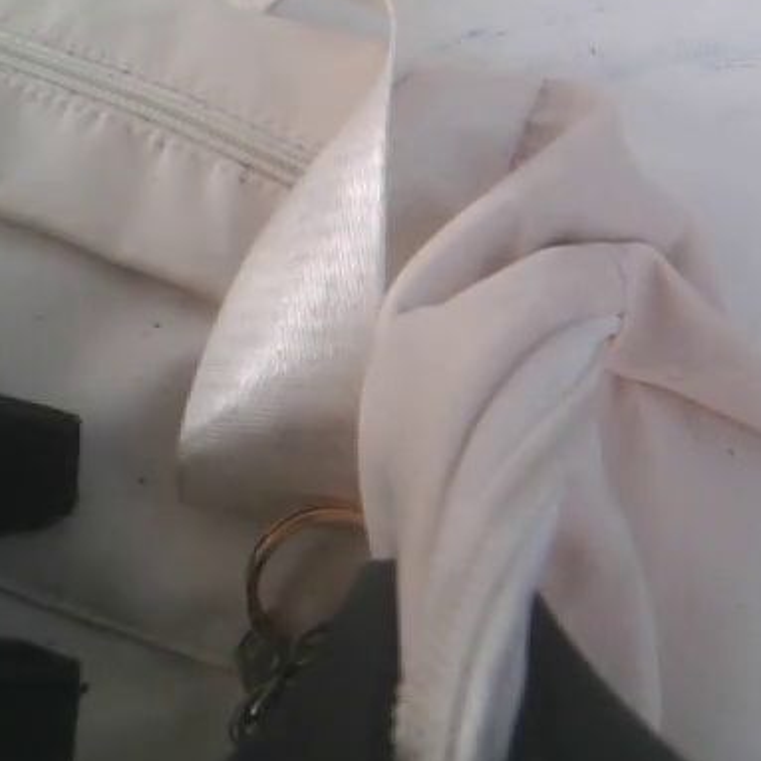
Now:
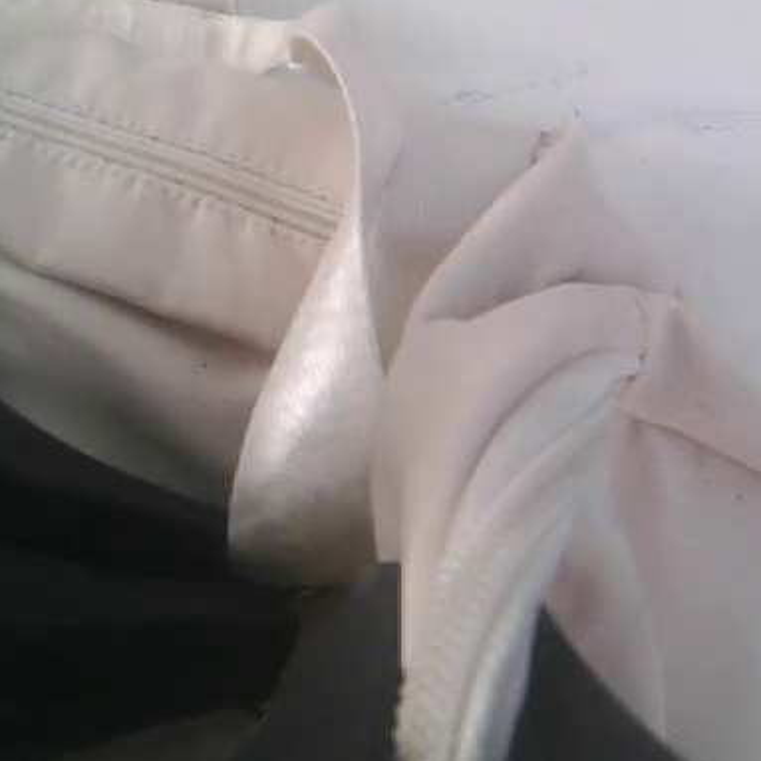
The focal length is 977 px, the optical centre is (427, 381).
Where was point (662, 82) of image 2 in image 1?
[682, 19]
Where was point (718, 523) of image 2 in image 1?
[732, 472]
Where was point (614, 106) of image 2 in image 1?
[632, 44]
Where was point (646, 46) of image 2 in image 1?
out of view
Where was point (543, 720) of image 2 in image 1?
on the gripper
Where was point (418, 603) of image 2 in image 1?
moved
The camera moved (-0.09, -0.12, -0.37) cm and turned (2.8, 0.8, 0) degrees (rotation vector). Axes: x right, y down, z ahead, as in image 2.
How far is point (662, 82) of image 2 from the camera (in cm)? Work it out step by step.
In image 1: (682, 19)
Lens distortion: small
Corrected for the turn = (682, 19) rotated by (-2.8, -0.8, 0) degrees = (663, 74)
Disparity in y = 74 − 82 = -8 px, too small to triangulate
Depth by eye ≈ 31.3 cm
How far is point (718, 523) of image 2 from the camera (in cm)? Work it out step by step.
In image 1: (732, 472)
Lens distortion: small
Corrected for the turn = (732, 472) rotated by (-2.8, -0.8, 0) degrees = (719, 520)
Disparity in y = 520 − 523 = -3 px, too small to triangulate
Depth by eye ≈ 24.5 cm
